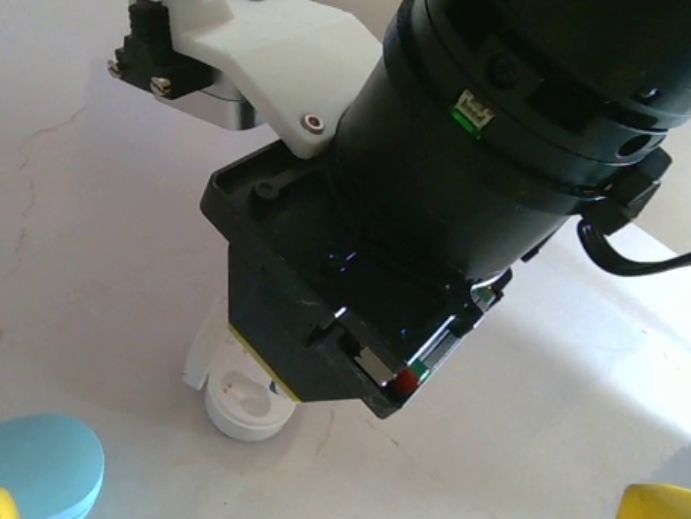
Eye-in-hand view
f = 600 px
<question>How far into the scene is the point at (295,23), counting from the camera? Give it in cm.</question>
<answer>The camera is 16.8 centimetres from the point at (295,23).</answer>
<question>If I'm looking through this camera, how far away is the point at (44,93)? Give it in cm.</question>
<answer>Roughly 38.4 centimetres from the viewpoint.</answer>
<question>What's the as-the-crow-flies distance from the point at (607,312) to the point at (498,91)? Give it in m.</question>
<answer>That's roughly 0.408 metres.</answer>
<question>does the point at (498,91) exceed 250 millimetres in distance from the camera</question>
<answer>No.</answer>
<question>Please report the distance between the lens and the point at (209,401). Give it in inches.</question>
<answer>Its depth is about 9.8 inches.</answer>
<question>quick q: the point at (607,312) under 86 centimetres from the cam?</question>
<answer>Yes.</answer>
